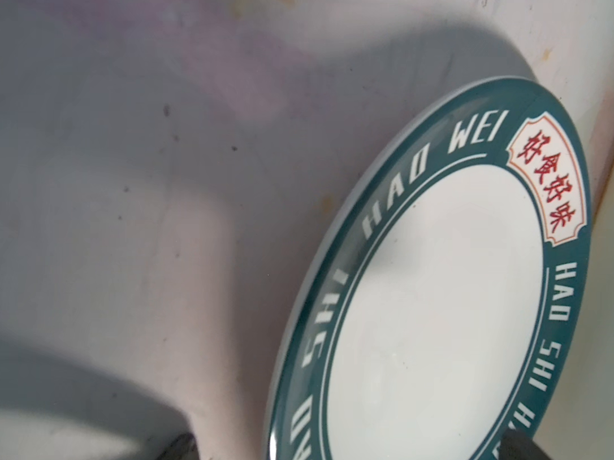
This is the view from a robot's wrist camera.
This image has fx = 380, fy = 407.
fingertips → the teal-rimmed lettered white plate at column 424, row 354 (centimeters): 6.0
